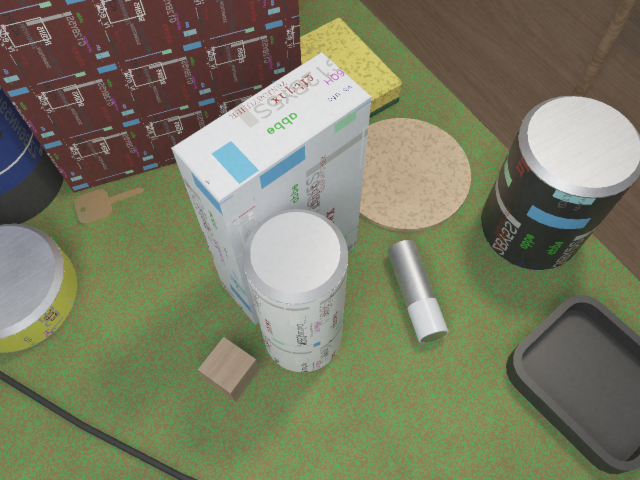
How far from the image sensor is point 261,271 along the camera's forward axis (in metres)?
0.306

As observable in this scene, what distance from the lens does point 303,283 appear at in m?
0.303

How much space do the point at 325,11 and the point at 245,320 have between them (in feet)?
0.995

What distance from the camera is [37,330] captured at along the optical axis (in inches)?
16.22

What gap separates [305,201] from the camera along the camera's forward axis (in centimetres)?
34.5

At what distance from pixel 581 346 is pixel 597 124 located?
15.0cm

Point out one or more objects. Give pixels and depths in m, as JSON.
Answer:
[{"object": "key", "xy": [100, 204], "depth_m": 0.475}, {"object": "can", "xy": [298, 286], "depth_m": 0.302}]

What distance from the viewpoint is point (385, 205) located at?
0.472 meters

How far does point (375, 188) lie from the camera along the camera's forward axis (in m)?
0.479

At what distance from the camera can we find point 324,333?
356 millimetres

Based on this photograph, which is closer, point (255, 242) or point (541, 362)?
point (255, 242)

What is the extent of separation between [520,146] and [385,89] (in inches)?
6.12

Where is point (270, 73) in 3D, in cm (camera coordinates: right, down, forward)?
(-3.5, -11.9, 44.4)

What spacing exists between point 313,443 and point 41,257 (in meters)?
0.219

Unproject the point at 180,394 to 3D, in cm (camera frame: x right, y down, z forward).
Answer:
(-9.2, 10.2, 41.2)

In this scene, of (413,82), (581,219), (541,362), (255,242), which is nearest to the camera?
(255,242)

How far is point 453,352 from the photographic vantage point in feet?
1.392

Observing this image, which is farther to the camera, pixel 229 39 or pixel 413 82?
pixel 413 82
